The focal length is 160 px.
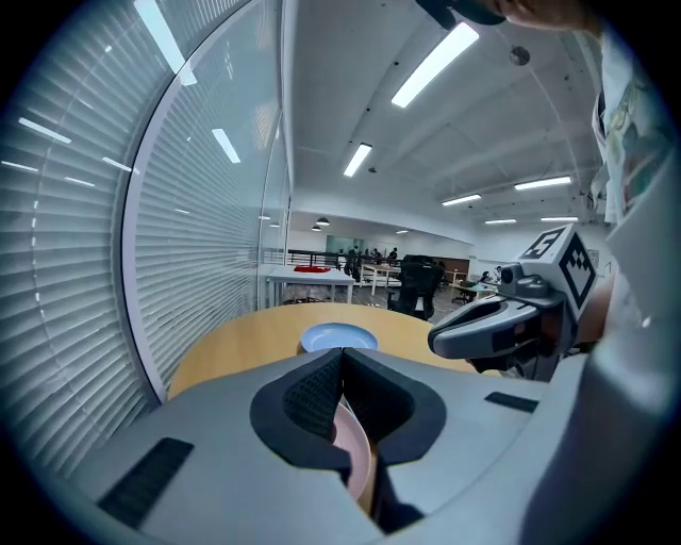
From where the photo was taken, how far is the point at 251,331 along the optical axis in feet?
1.732

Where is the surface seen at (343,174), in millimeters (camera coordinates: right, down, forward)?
(114, -2924, 4363)

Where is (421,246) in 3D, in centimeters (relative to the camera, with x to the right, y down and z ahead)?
(338.8, -105.4, 614.7)

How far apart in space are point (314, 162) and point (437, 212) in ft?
15.414

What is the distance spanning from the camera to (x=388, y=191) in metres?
4.781

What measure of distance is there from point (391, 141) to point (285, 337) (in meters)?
4.318

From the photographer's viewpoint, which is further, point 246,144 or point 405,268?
point 405,268

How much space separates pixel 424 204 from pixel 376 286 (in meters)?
3.449

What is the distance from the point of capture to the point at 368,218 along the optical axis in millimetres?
4925

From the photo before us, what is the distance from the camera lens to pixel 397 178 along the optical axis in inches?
180.17

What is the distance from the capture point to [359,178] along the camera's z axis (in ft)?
14.735

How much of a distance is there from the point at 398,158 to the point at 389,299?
3.784 m

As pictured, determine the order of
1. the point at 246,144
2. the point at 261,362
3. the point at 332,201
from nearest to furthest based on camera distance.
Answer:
the point at 261,362
the point at 246,144
the point at 332,201

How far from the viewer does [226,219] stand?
2.057 ft

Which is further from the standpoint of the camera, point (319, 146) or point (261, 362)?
point (319, 146)

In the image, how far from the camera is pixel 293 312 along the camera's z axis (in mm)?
750

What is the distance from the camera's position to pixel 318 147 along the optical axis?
11.154 feet

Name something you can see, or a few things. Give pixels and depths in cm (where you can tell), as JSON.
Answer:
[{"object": "pink plate", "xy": [356, 457]}, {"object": "blue plate", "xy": [338, 339], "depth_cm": 54.2}]
